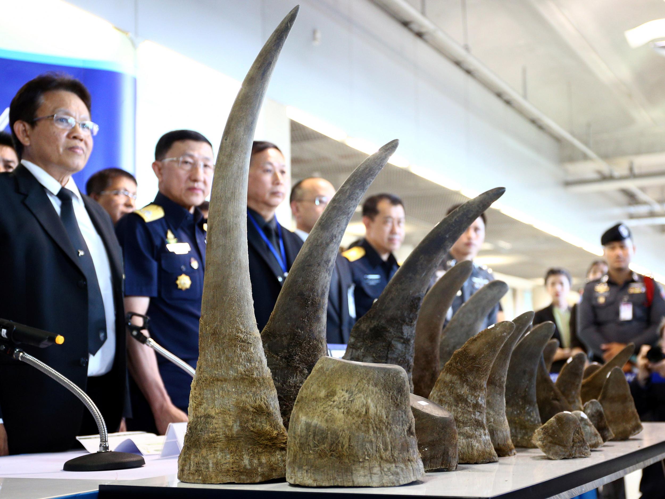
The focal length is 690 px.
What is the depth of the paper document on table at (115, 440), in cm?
131.0
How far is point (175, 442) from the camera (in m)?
1.252
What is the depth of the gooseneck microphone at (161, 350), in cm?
148.2
